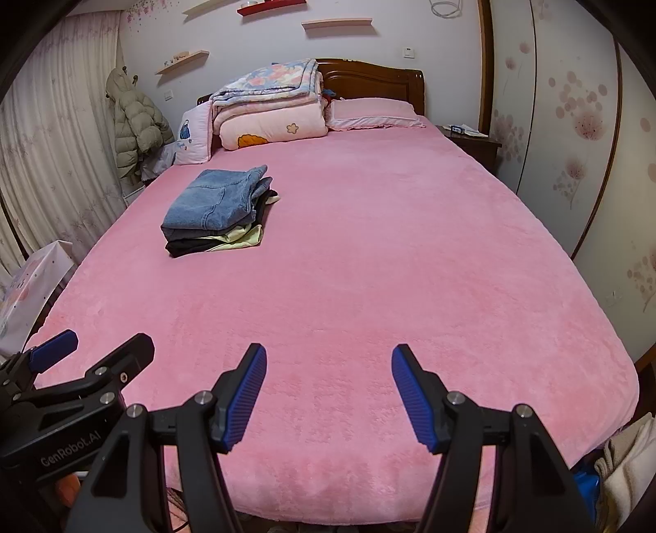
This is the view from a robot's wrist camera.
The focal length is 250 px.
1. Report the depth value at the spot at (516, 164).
127.5 cm
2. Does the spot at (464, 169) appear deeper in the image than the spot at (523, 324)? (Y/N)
Y
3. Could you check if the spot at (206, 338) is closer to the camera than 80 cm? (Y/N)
Y
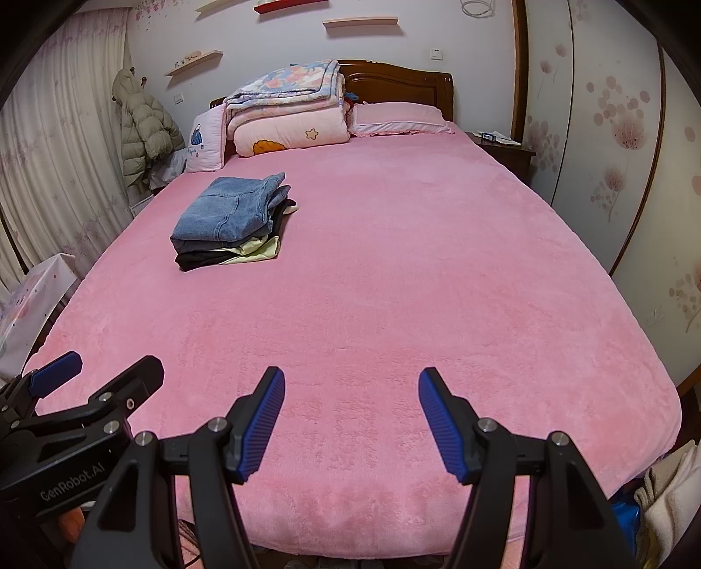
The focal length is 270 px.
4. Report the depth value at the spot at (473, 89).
134.1 cm
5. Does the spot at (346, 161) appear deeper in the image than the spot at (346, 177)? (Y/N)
Y
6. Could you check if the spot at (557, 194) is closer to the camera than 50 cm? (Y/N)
N
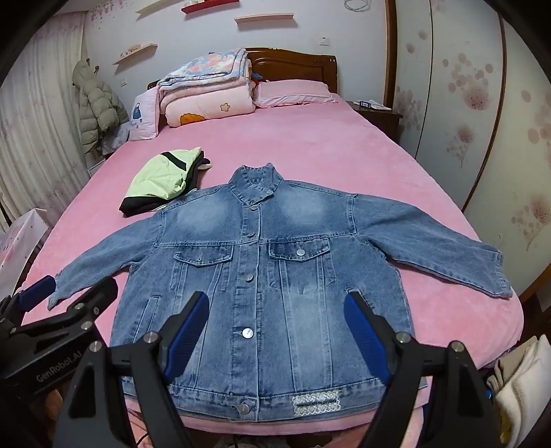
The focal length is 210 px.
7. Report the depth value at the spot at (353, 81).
149.9 cm
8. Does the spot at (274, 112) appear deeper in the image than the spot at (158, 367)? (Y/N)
Y
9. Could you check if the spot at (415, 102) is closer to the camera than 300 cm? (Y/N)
Y
